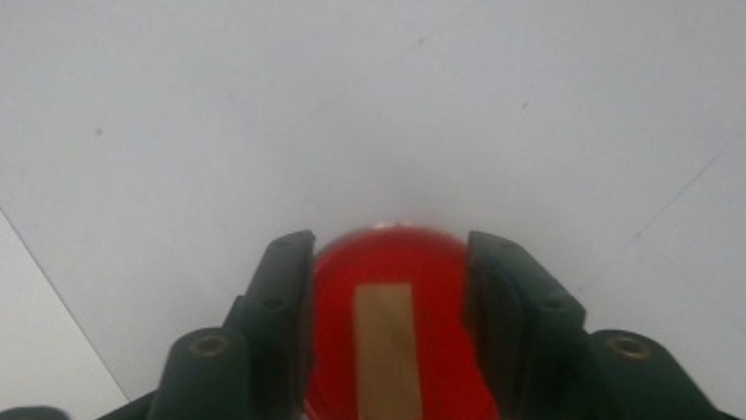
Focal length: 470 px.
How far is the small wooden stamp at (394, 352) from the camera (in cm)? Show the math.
Real size ≈ 1.6 cm
Opposite edges: (357, 354), (417, 352)
Apparent size = √((417 − 357)² + (354 − 352)²) = 60 px
Distance from the camera = focal length × real size / apparent size = 470 × 1.6 / 60 = 12.5 cm
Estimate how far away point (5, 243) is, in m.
0.160
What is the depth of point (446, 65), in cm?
19.9
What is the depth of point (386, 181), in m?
0.178
